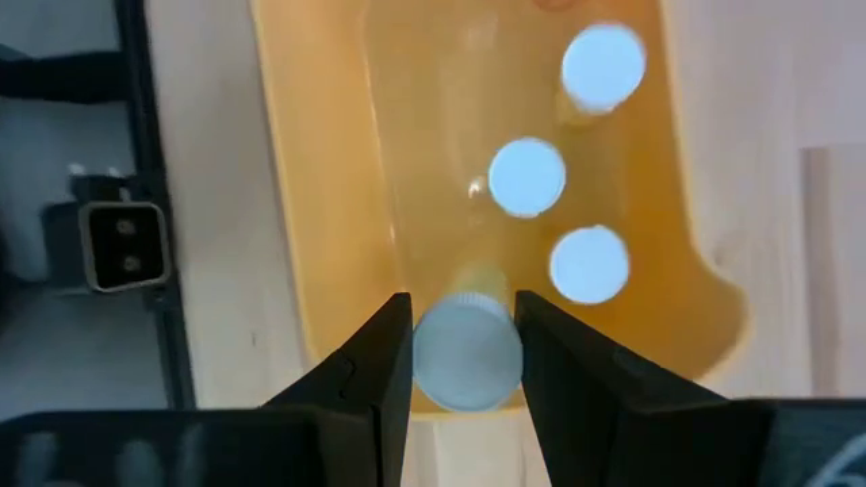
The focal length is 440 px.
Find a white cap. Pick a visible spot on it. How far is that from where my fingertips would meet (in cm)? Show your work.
Where the fingertips would meet: at (474, 315), depth ~ 10.9 cm
White cap: at (464, 355), depth ~ 10.0 cm
Ahead = object depth - fingertip depth = 10.0 - 10.9 = -0.9 cm
Right of the fingertips ~ -0.3 cm
Down from the fingertips ~ 0.7 cm
Total distance = sqrt(ahead**2 + right**2 + down**2) = sqrt((-0.9)**2 + (-0.3)**2 + 0.7**2) = 1.2 cm
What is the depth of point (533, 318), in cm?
9.5
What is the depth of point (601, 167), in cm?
20.4
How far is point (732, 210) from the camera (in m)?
0.198
